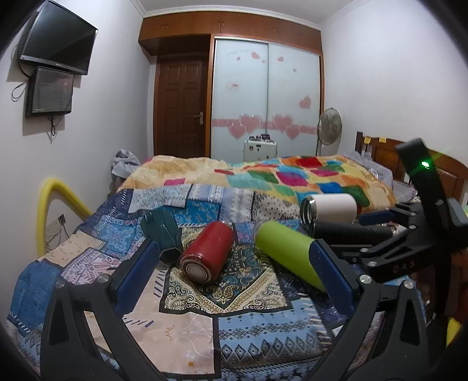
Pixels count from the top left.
### What's the camera depth reading for the glossy red cylindrical cup near column 209, row 252? (in cm)
~24.1 cm.

### What's the camera depth reading for the green cup near column 288, row 253? (in cm)
~25.4 cm.

### What's the camera depth reading for the dark teal faceted cup near column 164, row 234? (in cm)
~28.0 cm.

### What's the camera depth reading for the blue patchwork-patterned bedsheet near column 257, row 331? (in cm)
~15.9 cm.

### What's the camera depth reading for the multicoloured blanket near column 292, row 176? (in cm)
~92.2 cm.

